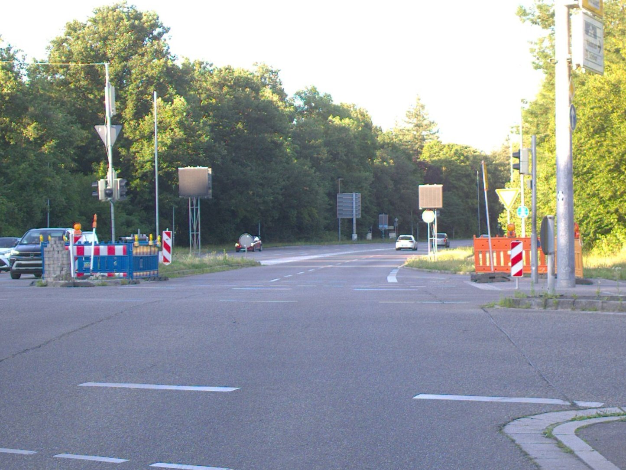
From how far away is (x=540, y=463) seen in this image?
8.99 m

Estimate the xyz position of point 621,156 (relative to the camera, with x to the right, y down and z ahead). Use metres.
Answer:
(12.12, -3.07, 58.14)

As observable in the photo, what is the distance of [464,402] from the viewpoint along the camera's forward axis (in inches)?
462

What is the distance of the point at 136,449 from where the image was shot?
9579mm

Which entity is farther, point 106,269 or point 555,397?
point 106,269

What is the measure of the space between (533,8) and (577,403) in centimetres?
6823

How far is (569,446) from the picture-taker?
9745 mm

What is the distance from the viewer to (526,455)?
9.37 meters

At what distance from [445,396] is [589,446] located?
2.62m

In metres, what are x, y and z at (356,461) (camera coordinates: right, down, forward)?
(0.27, 1.39, 9.17)

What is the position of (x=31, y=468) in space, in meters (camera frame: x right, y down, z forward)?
(-1.68, 1.39, 8.90)

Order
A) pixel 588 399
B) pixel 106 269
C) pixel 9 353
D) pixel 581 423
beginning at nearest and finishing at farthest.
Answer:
pixel 581 423 < pixel 588 399 < pixel 9 353 < pixel 106 269

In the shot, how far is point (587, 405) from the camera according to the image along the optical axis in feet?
37.7

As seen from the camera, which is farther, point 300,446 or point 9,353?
point 9,353

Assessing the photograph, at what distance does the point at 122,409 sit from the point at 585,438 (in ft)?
12.2

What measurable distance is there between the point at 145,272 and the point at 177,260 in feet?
33.2

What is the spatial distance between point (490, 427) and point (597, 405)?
4.70ft

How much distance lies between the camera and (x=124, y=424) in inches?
421

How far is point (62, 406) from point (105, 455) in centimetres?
262

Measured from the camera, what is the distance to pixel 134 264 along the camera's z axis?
42360 millimetres

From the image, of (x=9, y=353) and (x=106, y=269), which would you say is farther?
(x=106, y=269)

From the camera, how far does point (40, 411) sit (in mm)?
11553

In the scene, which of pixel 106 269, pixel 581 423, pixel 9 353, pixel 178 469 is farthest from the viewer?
pixel 106 269
